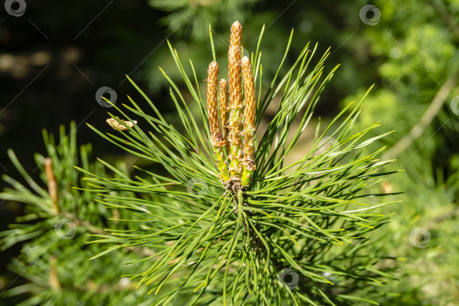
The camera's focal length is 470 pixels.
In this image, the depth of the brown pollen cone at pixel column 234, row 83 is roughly 0.183 meters.
